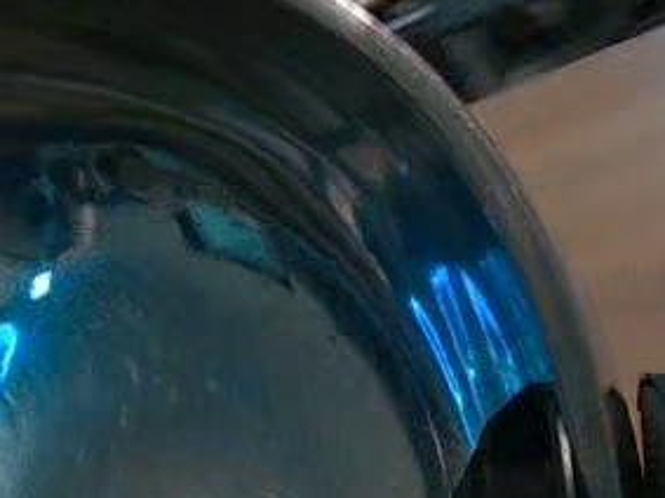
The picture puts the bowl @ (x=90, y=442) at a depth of 143 mm.
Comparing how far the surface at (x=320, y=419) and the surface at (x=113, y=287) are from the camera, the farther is the surface at (x=113, y=287).
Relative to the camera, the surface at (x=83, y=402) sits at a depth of 146 mm.
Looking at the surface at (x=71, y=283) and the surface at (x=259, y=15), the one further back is the surface at (x=71, y=283).
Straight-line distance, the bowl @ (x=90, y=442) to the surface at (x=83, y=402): 6 mm.
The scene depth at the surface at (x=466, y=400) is 111 mm.
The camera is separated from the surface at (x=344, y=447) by 123 mm.
